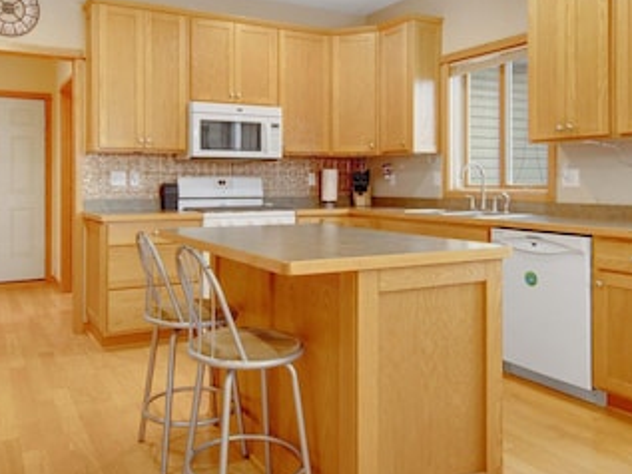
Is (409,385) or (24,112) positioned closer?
(409,385)

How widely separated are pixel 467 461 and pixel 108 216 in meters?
2.78

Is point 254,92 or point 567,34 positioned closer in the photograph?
point 567,34

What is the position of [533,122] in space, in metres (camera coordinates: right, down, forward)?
(1.30, -0.71, 3.63)

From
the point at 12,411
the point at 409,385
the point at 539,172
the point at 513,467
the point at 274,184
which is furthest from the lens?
the point at 274,184

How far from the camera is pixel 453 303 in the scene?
6.47 feet

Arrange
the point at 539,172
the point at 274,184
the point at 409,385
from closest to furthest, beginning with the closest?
the point at 409,385
the point at 539,172
the point at 274,184

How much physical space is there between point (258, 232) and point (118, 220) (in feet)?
5.86

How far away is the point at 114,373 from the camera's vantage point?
3.51 m

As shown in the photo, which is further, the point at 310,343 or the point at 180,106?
the point at 180,106

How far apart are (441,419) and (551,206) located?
7.82 feet

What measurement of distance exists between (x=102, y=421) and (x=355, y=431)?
153 centimetres

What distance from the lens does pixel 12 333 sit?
4.30 m

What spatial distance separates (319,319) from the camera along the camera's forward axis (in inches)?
77.7

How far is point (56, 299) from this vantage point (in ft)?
17.8

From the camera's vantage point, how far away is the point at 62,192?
18.9 feet

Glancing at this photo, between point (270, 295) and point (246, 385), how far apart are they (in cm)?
53

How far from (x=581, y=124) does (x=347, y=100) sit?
86.9 inches

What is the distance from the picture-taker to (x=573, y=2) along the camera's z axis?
329cm

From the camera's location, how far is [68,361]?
3711 mm

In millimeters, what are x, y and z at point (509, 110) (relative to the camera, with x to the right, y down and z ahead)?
(1401, -940, 4369)

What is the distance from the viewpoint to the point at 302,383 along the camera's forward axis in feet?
6.97

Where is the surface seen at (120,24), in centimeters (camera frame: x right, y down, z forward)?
(-143, -155, 410)
